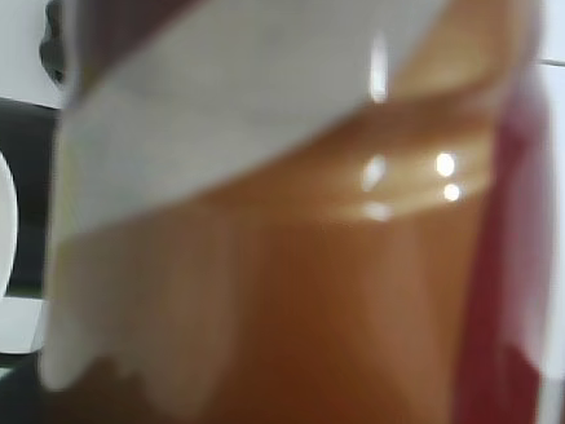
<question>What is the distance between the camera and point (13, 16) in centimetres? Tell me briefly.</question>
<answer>In camera coordinates, point (13, 16) has a depth of 30.3 centimetres.</answer>
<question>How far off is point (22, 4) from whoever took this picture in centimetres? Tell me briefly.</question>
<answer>Along the camera's viewing axis, point (22, 4) is 30.9 centimetres out.</answer>
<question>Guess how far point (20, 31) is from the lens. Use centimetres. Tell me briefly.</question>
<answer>The photo places point (20, 31) at a depth of 30.7 centimetres.</answer>
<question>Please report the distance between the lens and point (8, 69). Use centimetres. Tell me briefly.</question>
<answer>In camera coordinates, point (8, 69) has a depth of 29.8 centimetres.</answer>
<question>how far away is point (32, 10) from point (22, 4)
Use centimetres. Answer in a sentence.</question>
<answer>Measured point to point, point (22, 4) and point (32, 10) are 0.9 centimetres apart.</answer>
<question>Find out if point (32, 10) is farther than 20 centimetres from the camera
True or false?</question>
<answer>true</answer>
